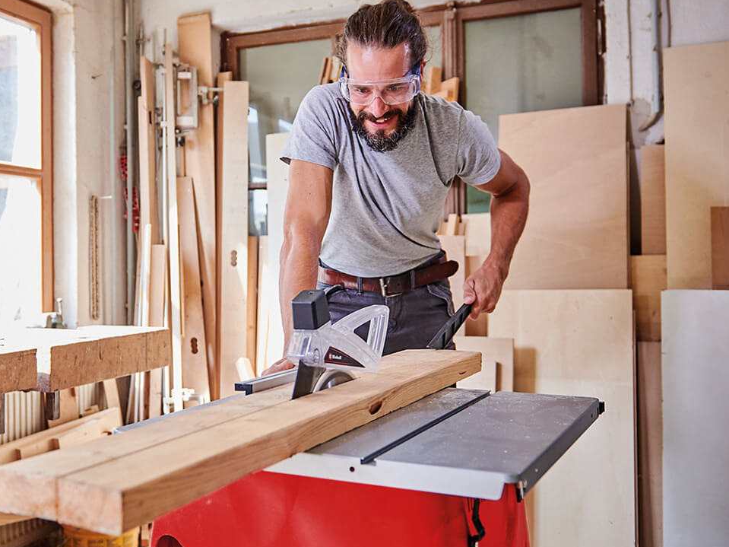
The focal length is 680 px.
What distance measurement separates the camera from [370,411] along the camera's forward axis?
1.17m

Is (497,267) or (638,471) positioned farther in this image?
(638,471)

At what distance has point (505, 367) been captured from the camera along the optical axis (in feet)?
8.78

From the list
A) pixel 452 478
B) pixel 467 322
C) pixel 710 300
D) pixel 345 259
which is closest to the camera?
pixel 452 478

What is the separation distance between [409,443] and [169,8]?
3.41 m

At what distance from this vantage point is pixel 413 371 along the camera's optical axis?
55.9 inches

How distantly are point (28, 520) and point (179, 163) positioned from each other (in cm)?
192

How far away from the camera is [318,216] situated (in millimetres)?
1757

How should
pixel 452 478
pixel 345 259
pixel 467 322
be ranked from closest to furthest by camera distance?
pixel 452 478, pixel 345 259, pixel 467 322

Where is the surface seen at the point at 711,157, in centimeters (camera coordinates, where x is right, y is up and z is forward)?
(134, 45, 264)

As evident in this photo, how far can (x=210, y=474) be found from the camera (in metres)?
0.79

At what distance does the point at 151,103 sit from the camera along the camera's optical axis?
3.68 metres

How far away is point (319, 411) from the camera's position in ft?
3.38

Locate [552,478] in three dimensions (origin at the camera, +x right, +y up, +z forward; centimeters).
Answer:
(72, -79, 262)

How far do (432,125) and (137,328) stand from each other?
1215 millimetres

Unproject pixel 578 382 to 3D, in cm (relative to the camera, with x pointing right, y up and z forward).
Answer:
(83, -42, 264)

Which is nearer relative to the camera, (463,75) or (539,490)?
(539,490)

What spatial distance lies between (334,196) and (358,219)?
98 millimetres

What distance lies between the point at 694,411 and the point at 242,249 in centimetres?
225

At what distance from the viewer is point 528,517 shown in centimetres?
263

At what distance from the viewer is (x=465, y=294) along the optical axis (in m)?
2.06

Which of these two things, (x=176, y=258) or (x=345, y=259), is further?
(x=176, y=258)

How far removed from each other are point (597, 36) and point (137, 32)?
8.06 feet
